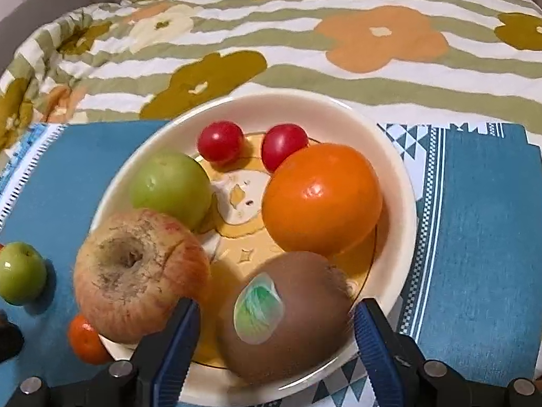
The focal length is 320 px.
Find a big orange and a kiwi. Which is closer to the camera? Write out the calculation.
Big orange: at (322, 198), depth ≈ 13.9 cm
Kiwi: at (290, 319), depth ≈ 11.9 cm
Compare the depths: 11.9 < 13.9
Closer to the camera: kiwi
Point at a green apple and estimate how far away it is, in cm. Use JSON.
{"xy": [19, 267], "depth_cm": 19.9}
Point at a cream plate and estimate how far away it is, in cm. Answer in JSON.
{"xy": [235, 238], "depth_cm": 19.8}
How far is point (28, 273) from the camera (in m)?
0.205
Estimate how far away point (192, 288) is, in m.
0.137
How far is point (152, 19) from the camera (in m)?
0.910
